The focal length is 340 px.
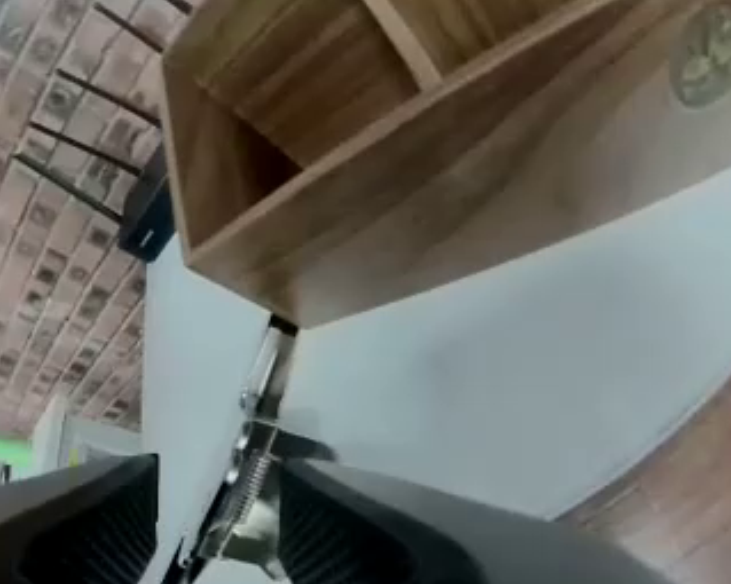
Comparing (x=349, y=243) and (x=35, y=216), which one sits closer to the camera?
(x=349, y=243)

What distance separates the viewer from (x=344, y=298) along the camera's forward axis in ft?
0.445

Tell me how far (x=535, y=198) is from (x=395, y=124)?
0.046 metres

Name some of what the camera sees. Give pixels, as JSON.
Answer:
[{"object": "container", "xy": [480, 14]}]

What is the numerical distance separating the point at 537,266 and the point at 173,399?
218 millimetres

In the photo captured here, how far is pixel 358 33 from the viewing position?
14.1 cm

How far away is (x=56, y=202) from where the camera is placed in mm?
424

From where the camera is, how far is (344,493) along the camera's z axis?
0.243ft

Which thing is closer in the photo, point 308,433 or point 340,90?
point 308,433

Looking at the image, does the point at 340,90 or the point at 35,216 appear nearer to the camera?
the point at 340,90

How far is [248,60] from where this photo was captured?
14.3cm

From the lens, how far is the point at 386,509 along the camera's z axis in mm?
67

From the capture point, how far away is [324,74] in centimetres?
15.6

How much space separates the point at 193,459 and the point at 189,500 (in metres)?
0.024

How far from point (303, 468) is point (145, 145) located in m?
0.572

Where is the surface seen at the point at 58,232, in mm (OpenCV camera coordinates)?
(-544, -117, 456)

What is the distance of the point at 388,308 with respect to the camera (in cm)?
14.1

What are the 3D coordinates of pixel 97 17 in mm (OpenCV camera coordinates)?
(-333, -404, 308)
